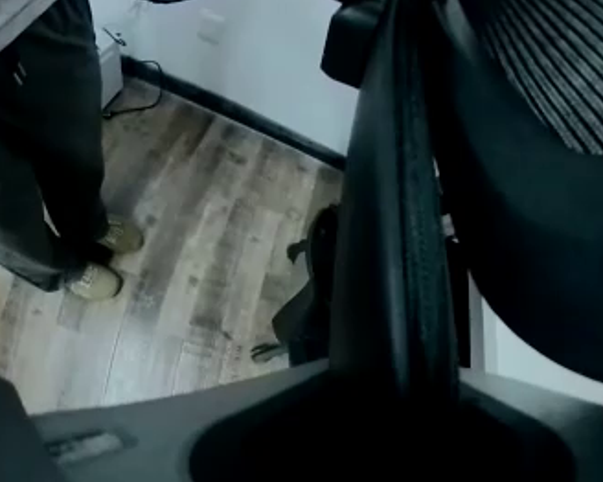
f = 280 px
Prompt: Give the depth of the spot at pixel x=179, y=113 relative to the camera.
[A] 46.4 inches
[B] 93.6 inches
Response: [A] 46.4 inches

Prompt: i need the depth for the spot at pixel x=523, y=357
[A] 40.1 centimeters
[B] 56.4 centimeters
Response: [A] 40.1 centimeters

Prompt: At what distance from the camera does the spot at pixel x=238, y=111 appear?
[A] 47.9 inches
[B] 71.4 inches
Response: [A] 47.9 inches

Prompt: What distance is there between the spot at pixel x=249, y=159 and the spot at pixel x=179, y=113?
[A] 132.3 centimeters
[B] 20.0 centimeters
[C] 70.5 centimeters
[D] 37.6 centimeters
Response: [D] 37.6 centimeters

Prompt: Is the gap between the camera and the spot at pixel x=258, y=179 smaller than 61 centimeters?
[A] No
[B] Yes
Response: [A] No

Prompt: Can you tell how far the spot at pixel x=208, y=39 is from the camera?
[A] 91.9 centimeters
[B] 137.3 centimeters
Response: [A] 91.9 centimeters

